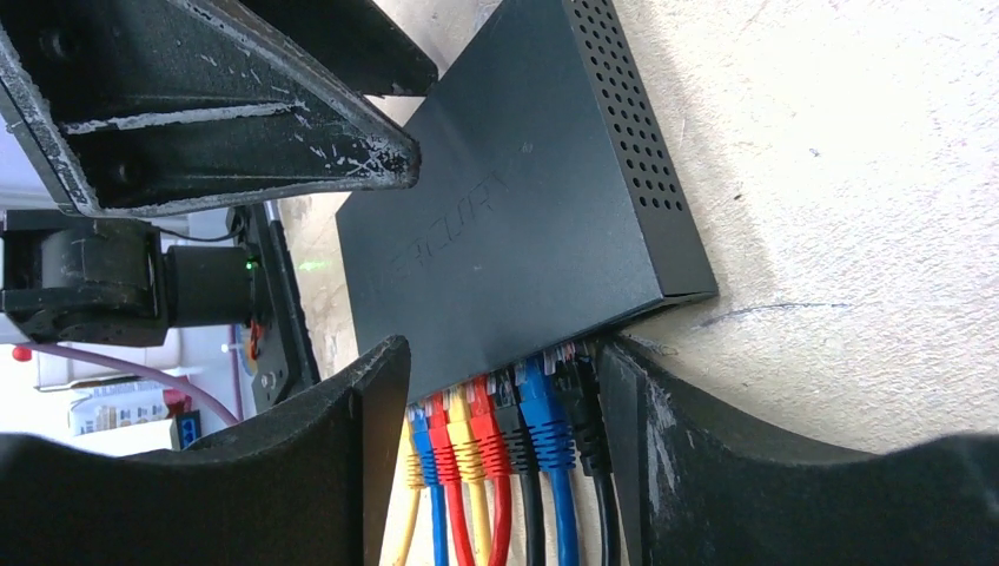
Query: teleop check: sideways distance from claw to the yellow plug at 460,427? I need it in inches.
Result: 0.6 inches left
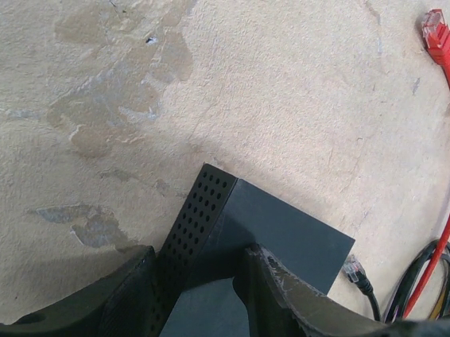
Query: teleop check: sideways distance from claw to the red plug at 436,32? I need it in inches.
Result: 5.5 inches right
